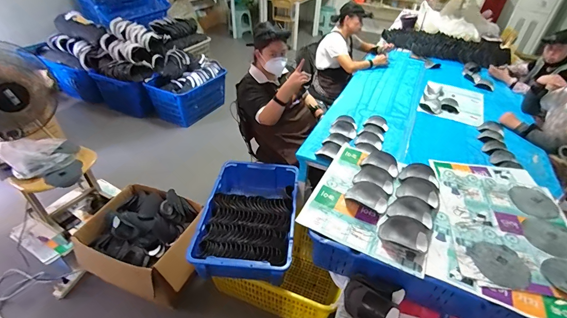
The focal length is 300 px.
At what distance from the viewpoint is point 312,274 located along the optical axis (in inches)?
70.56

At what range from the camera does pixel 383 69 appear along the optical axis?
241.0 centimetres

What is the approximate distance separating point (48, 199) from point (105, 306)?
73.5cm

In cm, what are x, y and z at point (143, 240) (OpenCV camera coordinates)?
(-70.8, 41.6, 154.8)

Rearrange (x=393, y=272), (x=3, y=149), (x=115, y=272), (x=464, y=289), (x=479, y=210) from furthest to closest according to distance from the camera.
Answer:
(x=115, y=272) > (x=3, y=149) > (x=479, y=210) > (x=393, y=272) > (x=464, y=289)

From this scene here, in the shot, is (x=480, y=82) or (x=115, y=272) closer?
(x=115, y=272)

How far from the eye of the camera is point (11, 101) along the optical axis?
1325mm

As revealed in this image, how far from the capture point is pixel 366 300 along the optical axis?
0.863 metres

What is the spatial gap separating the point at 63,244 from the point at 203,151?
3.053 ft

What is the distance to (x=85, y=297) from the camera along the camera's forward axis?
5.676 ft

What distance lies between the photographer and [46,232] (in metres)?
1.713

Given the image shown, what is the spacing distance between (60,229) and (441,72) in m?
2.911

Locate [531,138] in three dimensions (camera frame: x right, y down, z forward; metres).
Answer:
(1.439, -0.121, 1.651)

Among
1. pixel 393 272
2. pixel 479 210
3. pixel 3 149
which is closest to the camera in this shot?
pixel 393 272

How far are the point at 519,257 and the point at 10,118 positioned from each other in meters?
2.037

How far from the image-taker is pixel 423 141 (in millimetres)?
1618

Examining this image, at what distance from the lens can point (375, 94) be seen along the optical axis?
6.754ft

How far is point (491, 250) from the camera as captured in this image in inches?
33.68

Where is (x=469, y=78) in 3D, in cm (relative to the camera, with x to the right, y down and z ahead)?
(154.2, -66.3, 238.9)

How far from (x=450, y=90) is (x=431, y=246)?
1663 mm

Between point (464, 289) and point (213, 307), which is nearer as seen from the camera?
point (464, 289)

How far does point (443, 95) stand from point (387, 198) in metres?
1.405

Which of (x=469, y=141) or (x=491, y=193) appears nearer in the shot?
(x=491, y=193)
